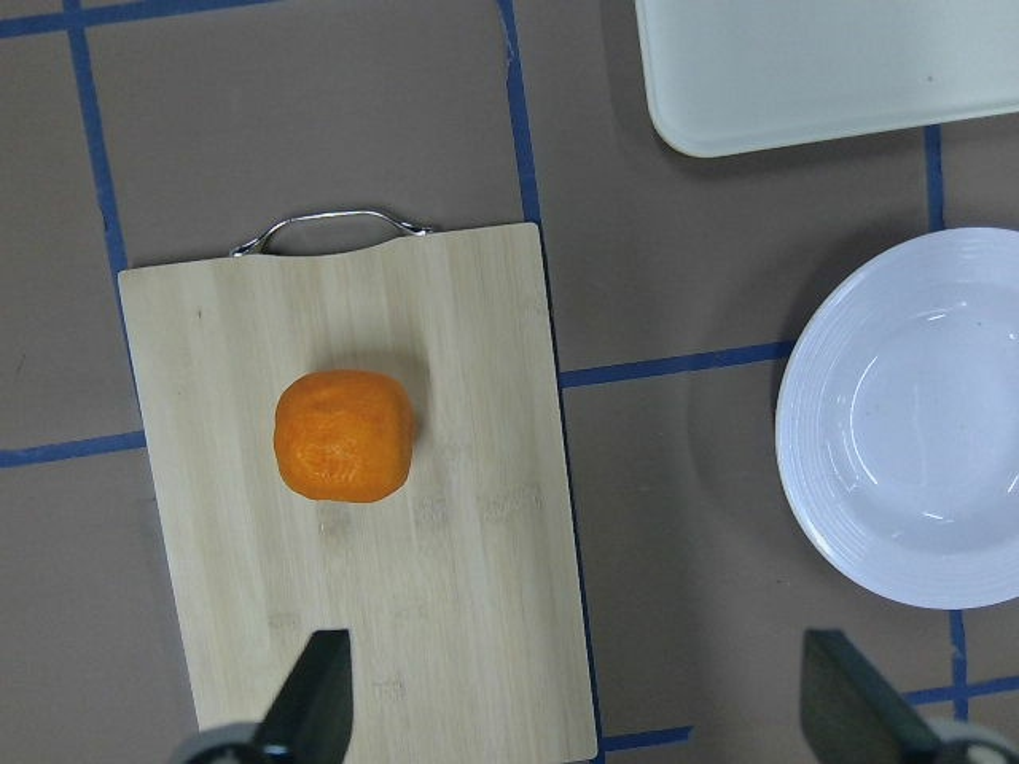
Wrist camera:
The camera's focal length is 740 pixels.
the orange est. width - 0.068 metres
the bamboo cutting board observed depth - 0.448 metres
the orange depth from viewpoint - 0.368 metres
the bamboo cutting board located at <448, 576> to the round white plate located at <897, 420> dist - 0.290 metres
